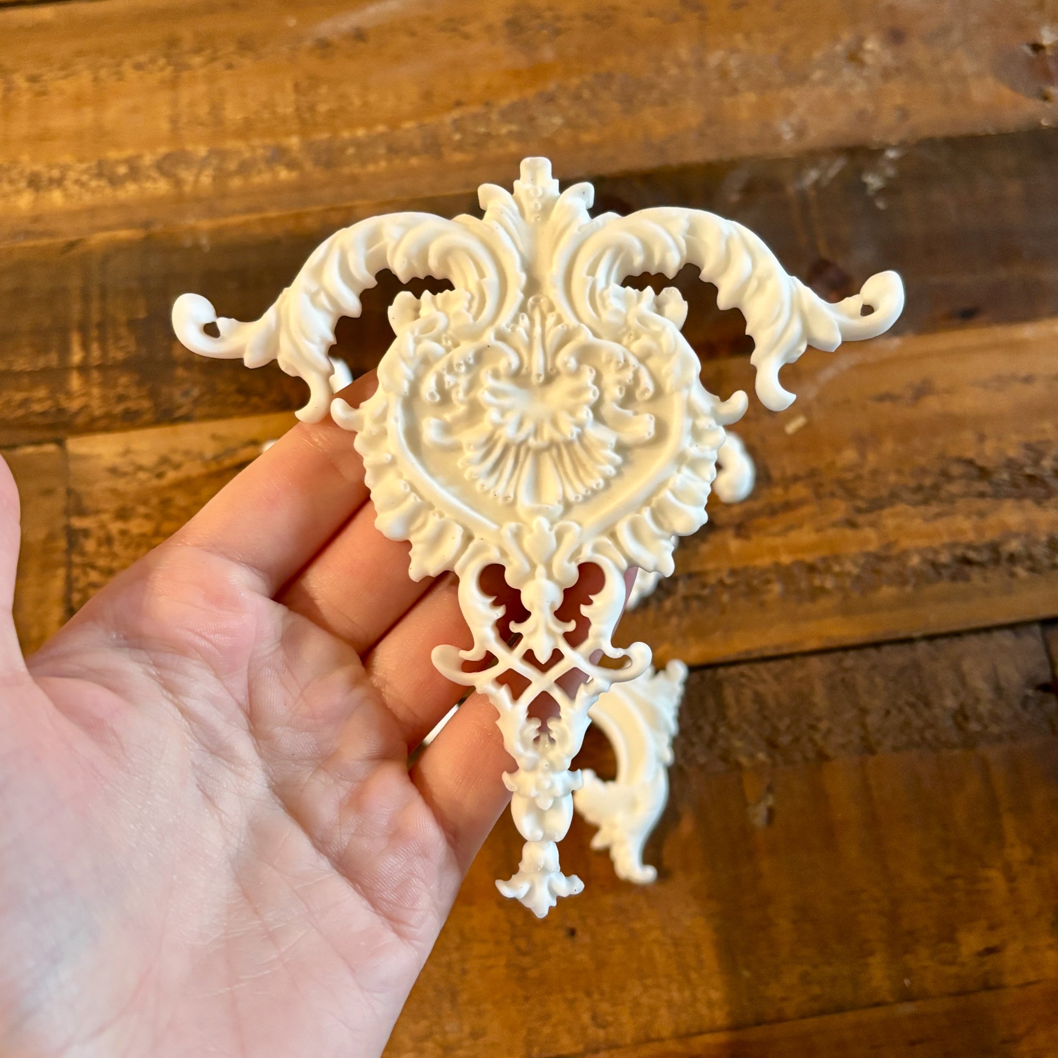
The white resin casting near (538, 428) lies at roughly 26.1 centimeters from the camera.
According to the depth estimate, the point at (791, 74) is 35.2 centimeters from the camera.
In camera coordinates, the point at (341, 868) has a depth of 26.1 centimeters.
